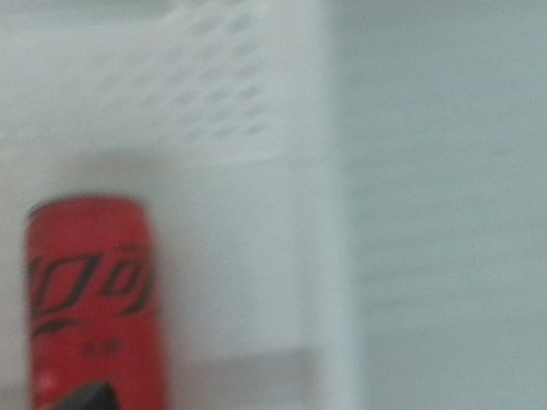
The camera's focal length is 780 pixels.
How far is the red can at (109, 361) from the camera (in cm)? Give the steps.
Physical size: about 5.1 cm
Edges: (32, 367), (165, 358)
Apparent size = sqrt((165 - 32)^2 + (367 - 358)^2) = 133 px
Depth = focal length * physical size / apparent size = 780 * 5.1 / 133 = 29.9 cm
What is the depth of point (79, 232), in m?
0.317
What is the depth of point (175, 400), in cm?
34.7
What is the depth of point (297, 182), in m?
0.394
